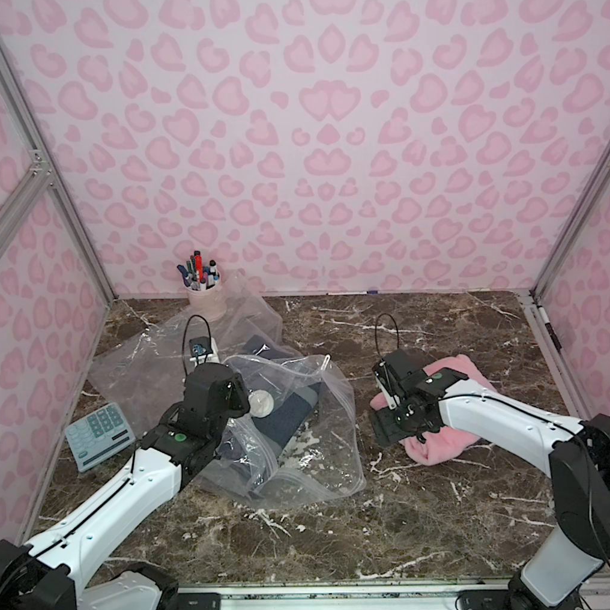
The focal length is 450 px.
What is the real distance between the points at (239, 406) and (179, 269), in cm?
43.5
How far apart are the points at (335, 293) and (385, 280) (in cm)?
14.2
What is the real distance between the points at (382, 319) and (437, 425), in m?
0.549
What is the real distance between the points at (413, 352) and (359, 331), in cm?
14.6
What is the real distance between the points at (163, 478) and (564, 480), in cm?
44.9
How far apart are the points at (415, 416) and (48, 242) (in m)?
0.869
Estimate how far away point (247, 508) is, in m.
0.868
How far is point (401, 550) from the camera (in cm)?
82.1
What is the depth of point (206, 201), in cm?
105.8
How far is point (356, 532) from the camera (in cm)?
84.2
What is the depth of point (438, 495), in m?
0.886
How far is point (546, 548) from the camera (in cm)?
58.2
